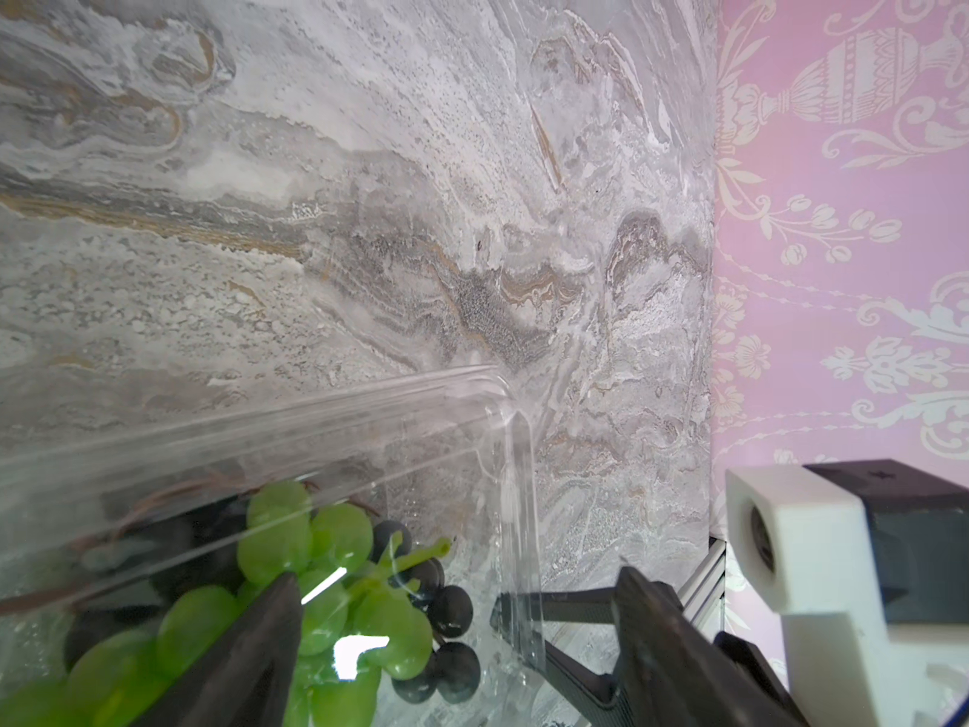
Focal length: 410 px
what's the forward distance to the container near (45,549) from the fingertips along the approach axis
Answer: roughly 1.5 centimeters
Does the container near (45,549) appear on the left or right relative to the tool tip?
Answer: left
